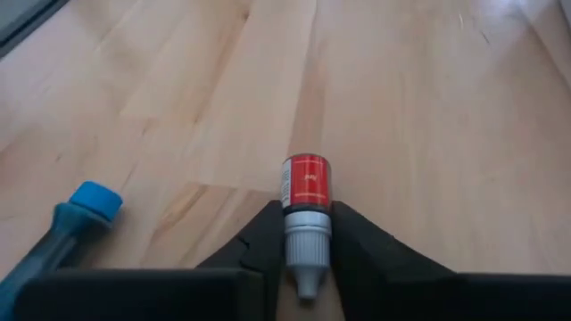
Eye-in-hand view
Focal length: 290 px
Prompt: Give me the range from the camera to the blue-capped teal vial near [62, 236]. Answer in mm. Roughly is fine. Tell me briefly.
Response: Roughly 98 millimetres.

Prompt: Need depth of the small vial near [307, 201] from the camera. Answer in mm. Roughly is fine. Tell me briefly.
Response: It's 95 millimetres away.

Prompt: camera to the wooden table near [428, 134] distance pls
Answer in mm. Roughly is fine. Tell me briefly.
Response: That's 130 millimetres.

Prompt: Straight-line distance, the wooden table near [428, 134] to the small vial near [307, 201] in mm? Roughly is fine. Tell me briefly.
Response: They're about 72 millimetres apart.

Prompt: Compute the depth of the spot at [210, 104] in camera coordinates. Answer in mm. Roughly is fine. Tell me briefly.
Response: Around 146 millimetres.

